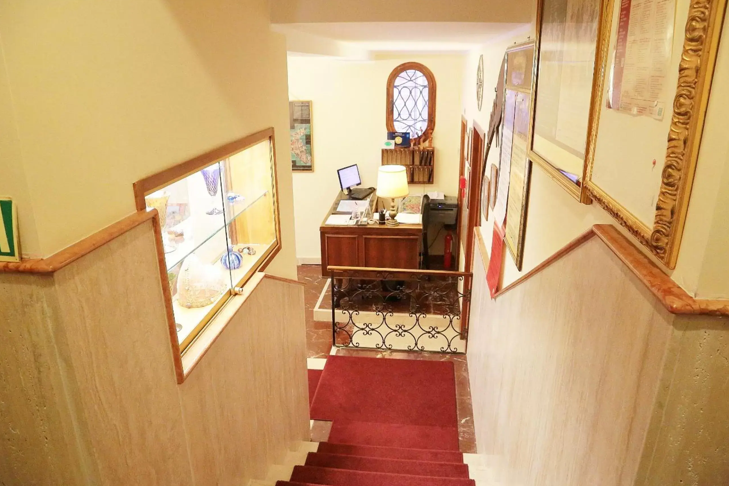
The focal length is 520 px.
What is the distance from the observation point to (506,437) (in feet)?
9.28

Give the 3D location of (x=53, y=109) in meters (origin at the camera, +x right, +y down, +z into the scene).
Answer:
(-0.69, -0.30, 1.17)

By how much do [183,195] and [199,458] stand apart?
1.00 m

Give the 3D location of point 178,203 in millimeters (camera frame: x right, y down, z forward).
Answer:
(-705, -149, 1979)

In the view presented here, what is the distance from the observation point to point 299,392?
3621 millimetres

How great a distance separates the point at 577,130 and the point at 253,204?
5.40 feet

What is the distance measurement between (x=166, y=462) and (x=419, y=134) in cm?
638

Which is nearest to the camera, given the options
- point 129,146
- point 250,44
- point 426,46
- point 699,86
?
point 699,86

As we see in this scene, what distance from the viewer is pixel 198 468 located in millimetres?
1971

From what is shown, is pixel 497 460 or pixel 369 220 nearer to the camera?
pixel 497 460

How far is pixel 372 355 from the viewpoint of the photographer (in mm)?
5373

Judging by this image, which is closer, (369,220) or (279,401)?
(279,401)

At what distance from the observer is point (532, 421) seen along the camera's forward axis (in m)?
2.23

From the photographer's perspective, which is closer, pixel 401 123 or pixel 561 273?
pixel 561 273

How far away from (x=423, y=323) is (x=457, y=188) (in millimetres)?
2539

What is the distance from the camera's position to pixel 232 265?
7.97ft

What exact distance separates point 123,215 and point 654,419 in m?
1.40

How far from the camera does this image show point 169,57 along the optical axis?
165 cm

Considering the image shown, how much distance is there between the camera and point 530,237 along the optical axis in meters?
2.53

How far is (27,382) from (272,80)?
199 cm

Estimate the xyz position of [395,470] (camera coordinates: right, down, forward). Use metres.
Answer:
(0.20, 1.49, 3.41)

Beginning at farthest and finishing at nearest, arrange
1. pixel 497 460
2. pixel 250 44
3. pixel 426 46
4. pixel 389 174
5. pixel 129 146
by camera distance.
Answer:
pixel 389 174 > pixel 426 46 > pixel 497 460 > pixel 250 44 > pixel 129 146

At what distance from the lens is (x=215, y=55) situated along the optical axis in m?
2.01
